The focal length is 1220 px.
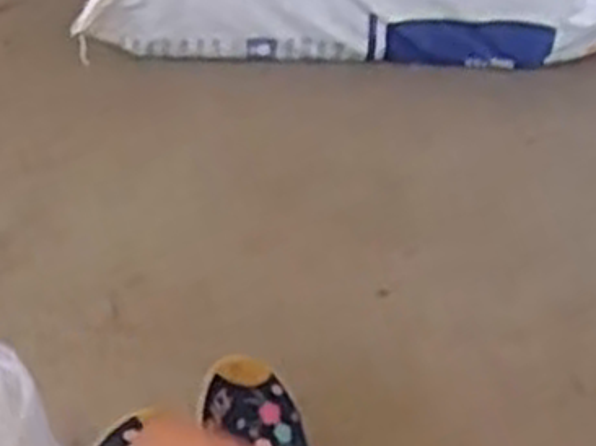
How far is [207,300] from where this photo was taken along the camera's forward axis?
1.317m

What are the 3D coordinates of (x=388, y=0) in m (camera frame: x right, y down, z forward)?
(0.121, -0.299, 1.655)

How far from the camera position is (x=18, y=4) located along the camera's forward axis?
1.780m

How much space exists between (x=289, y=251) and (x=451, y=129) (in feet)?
1.058

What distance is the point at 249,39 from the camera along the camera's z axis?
5.476 feet

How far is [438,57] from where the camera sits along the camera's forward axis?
5.631ft

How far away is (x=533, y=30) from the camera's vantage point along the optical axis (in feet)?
5.508

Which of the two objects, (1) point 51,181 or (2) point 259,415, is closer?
(2) point 259,415

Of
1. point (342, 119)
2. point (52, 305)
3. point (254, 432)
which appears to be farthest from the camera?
point (342, 119)

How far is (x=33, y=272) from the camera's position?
50.55 inches

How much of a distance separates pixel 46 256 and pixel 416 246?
16.09 inches

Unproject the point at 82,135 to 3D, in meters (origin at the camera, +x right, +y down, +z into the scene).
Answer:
(-0.267, -0.108, 1.515)

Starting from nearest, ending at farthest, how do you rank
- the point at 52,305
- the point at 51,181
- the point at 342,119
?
the point at 52,305 < the point at 51,181 < the point at 342,119

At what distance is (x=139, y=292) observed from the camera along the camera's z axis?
130.5cm

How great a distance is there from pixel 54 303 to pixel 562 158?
27.94 inches

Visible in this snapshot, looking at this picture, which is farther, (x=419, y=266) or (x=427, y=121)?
(x=427, y=121)

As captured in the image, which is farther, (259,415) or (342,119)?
(342,119)

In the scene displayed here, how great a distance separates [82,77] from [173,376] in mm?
557

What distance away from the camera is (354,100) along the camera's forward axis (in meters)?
1.643

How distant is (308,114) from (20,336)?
56.8 cm

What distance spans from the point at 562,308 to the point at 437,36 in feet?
1.823

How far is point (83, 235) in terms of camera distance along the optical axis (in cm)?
136.8

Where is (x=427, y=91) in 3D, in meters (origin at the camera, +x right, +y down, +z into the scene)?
(0.176, -0.178, 1.674)
